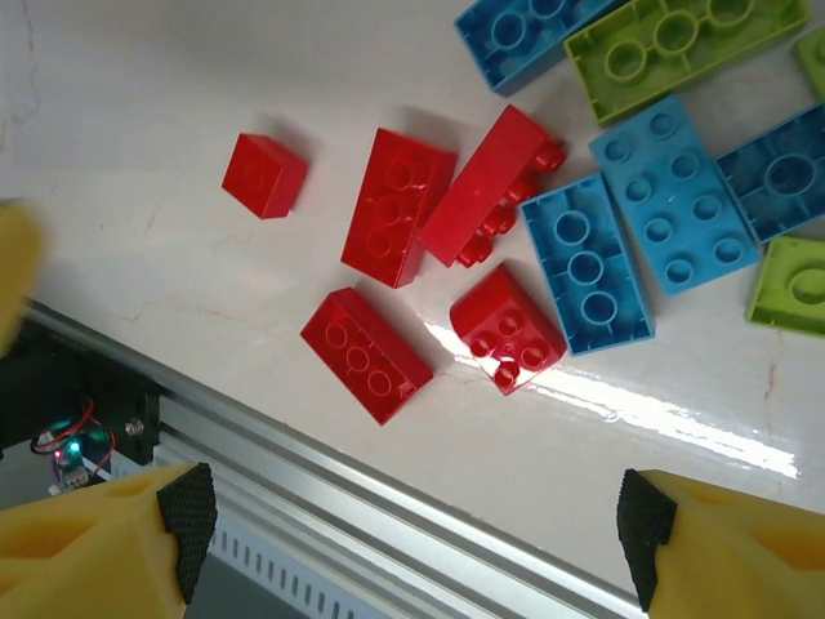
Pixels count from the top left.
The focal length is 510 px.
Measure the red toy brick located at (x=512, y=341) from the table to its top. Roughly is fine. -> Roughly 2 cm
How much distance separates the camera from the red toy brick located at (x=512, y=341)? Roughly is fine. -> Roughly 21 cm
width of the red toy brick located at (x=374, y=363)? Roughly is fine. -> Roughly 4 cm
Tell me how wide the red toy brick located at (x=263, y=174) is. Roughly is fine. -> Roughly 4 cm
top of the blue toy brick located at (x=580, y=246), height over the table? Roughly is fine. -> Roughly 2 cm
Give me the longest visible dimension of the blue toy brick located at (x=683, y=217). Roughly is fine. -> Roughly 6 cm
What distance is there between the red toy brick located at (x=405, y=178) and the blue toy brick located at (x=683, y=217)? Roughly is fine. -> Roughly 11 cm
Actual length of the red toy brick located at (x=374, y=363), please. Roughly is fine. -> Roughly 6 cm
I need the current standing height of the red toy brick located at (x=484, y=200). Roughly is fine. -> Roughly 3 cm
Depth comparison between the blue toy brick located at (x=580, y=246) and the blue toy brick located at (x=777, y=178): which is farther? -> The blue toy brick located at (x=580, y=246)
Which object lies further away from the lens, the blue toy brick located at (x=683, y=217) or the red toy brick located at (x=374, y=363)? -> The red toy brick
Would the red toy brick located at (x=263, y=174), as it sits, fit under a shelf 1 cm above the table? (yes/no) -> No
